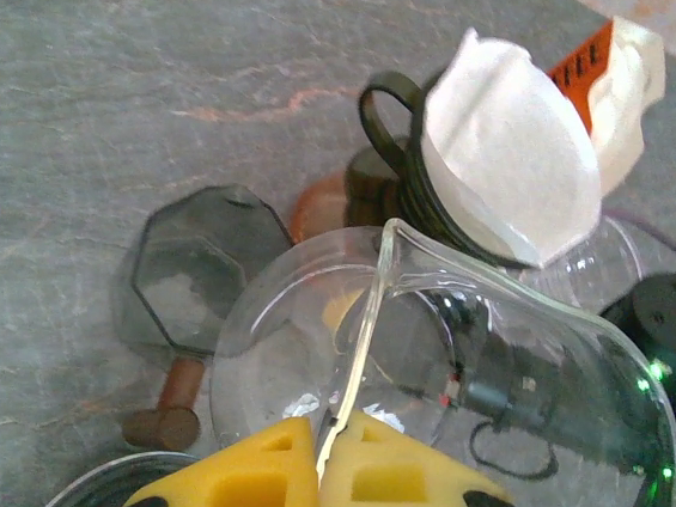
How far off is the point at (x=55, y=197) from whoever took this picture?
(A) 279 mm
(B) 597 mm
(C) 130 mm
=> A
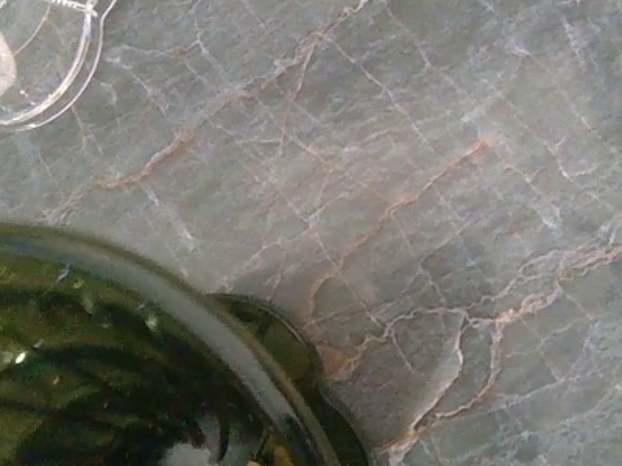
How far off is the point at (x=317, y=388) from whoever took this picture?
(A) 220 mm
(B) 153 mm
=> B
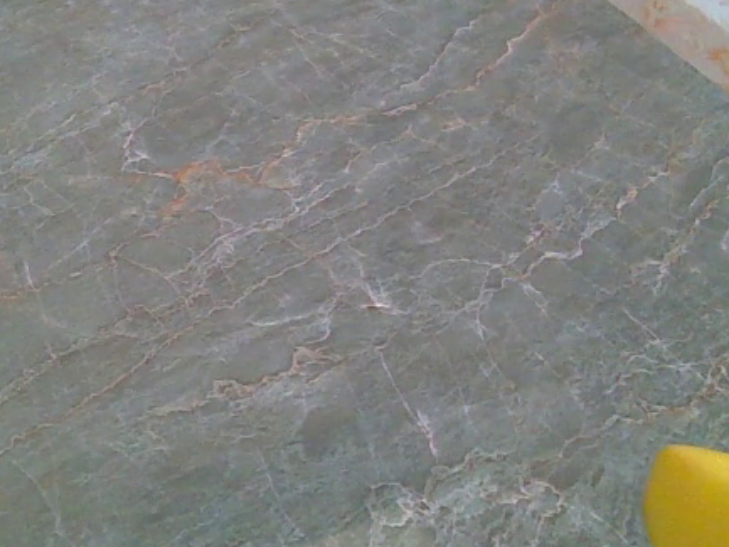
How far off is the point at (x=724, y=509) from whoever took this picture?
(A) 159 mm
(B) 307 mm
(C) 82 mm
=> C
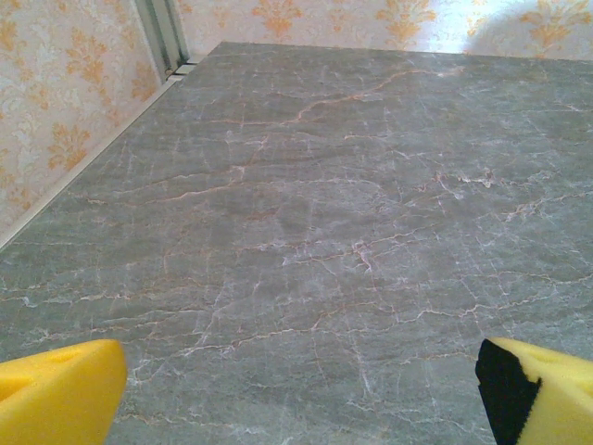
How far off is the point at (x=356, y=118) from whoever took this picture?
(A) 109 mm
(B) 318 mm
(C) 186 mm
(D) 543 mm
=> B
